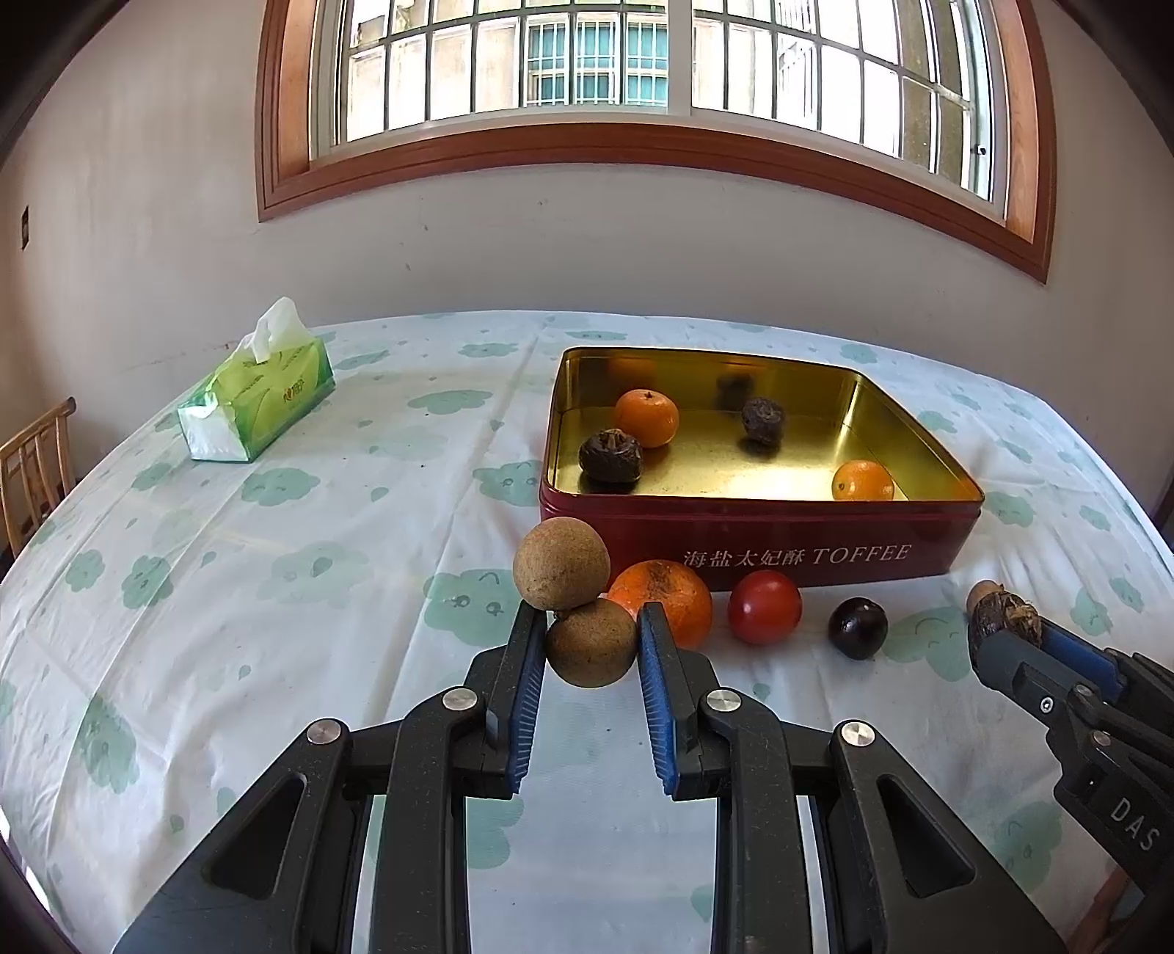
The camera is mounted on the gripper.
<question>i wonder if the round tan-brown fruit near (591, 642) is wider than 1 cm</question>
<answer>yes</answer>
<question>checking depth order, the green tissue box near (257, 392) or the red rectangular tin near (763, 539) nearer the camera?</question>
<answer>red rectangular tin</answer>
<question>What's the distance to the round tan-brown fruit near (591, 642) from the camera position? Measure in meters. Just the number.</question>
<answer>0.109</answer>
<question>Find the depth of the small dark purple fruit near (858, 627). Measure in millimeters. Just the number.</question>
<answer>158</answer>
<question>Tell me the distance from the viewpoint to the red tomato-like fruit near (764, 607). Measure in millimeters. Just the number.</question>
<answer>163</answer>
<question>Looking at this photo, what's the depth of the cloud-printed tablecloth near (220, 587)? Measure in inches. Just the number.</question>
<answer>7.3</answer>
